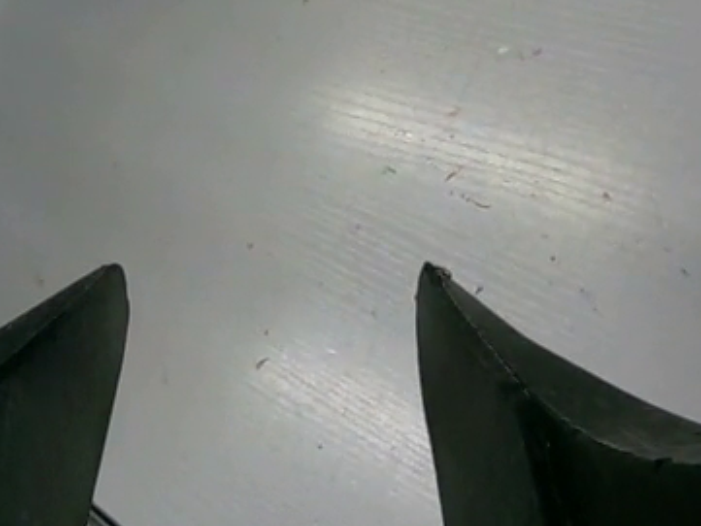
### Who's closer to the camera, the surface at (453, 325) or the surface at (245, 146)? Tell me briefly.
The surface at (453, 325) is the nearer one.

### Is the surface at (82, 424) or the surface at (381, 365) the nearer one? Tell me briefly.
The surface at (82, 424) is nearer.

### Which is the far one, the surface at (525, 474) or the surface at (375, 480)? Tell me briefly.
That would be the surface at (375, 480).

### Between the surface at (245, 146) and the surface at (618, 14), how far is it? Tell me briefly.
Around 18.2 cm.

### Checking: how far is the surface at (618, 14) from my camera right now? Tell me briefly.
Approximately 30.4 cm.

